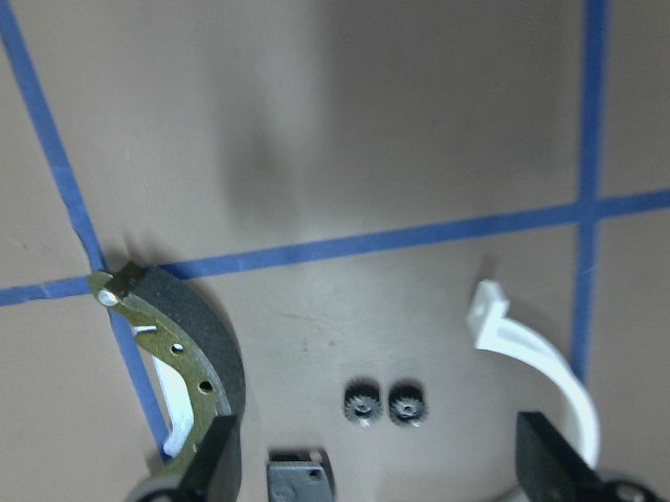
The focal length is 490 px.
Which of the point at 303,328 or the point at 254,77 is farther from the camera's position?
the point at 303,328

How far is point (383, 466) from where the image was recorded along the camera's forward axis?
0.298 m

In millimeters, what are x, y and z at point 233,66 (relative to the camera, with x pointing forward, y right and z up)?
(207, -44, 80)

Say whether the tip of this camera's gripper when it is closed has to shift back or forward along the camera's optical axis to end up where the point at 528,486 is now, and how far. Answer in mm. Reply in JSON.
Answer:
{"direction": "back", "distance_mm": 22}

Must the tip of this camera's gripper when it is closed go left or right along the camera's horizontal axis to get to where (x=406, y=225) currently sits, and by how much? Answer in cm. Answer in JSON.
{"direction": "right", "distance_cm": 2.1}

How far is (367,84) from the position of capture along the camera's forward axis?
21.0 cm

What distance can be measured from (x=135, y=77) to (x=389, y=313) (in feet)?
0.536

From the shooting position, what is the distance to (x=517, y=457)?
147 mm

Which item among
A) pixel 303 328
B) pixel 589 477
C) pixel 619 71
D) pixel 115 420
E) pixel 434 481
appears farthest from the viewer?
pixel 434 481

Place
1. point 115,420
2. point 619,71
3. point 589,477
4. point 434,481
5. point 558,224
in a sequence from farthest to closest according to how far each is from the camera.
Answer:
point 434,481, point 115,420, point 558,224, point 619,71, point 589,477

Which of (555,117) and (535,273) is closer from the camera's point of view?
(555,117)

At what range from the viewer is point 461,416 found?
0.282 m

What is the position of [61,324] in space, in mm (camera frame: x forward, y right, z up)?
(257, -147, -38)

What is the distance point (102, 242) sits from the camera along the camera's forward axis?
0.784ft

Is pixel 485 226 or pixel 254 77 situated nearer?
pixel 254 77

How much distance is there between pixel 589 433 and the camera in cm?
25.5

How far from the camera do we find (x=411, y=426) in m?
0.282

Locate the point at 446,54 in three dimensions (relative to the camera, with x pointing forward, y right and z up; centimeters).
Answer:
(20.5, 4.6, 8.4)

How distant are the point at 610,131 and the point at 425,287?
11.1cm

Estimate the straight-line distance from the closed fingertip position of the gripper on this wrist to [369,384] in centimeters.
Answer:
11.4

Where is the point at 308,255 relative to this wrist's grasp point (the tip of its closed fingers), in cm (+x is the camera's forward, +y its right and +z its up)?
(8.2, -2.7, 5.6)

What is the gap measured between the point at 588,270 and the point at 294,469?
0.196 meters

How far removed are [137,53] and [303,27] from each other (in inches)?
2.79

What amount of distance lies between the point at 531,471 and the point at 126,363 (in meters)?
0.215

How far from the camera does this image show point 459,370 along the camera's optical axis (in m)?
0.269

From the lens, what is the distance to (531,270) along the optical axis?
0.245 metres

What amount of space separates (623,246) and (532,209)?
2.04 inches
